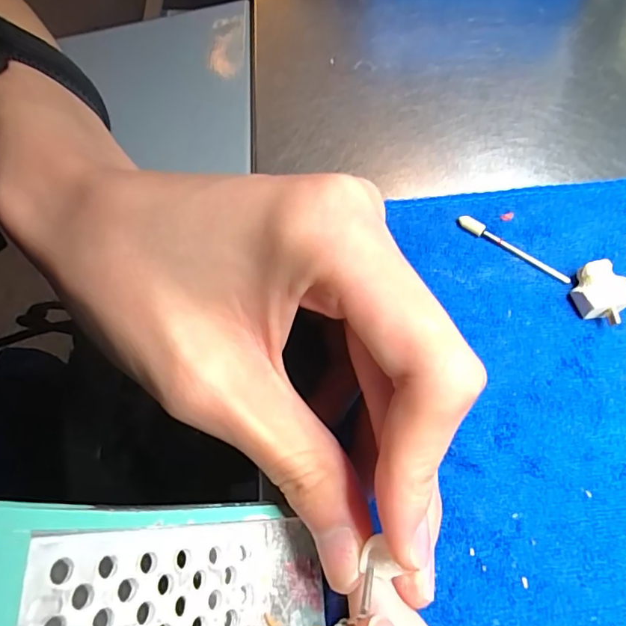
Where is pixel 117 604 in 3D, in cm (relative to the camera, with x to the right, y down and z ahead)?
(-4.2, 6.3, 10.8)

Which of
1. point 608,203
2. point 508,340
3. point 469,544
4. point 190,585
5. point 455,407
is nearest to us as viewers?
point 455,407

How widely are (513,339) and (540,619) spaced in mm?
86

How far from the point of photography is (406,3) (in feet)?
0.860

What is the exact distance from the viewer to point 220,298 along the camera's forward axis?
0.121 m

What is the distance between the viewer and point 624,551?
145mm

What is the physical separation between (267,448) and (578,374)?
11.5cm

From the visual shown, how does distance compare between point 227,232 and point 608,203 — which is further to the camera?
point 608,203

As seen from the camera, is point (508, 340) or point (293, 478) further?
point (508, 340)

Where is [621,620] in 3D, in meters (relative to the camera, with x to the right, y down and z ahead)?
(0.088, 0.088, 0.137)

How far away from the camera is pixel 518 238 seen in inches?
7.59

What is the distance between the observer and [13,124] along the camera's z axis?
16.2 centimetres

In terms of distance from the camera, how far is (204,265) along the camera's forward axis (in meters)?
0.118

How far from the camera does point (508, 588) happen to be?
0.466 feet

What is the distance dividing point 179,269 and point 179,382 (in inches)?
1.07

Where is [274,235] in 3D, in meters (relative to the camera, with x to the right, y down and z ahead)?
(-0.008, -0.017, 0.108)

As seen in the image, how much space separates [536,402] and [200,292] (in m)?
0.119

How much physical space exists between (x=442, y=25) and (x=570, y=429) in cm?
21.5

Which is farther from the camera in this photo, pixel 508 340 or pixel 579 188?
pixel 579 188

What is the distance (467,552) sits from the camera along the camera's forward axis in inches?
5.75

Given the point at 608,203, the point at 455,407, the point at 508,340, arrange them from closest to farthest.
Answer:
the point at 455,407 → the point at 508,340 → the point at 608,203

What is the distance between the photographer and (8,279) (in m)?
0.587

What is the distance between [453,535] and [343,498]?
1.89 inches
